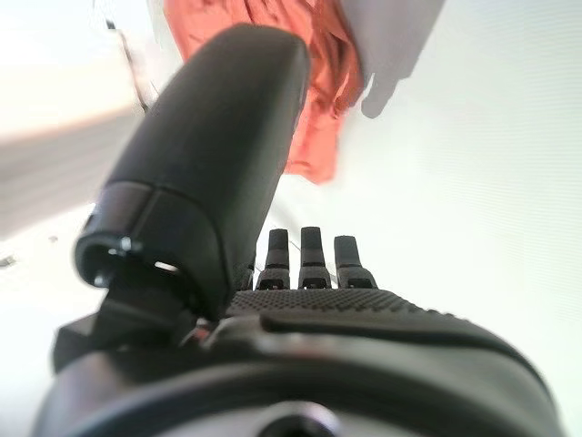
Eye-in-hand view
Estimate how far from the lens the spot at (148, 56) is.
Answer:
60.4 cm
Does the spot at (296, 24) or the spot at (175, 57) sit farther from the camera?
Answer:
the spot at (175, 57)
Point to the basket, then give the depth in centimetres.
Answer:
no basket visible
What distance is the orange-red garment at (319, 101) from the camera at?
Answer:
28.9 cm
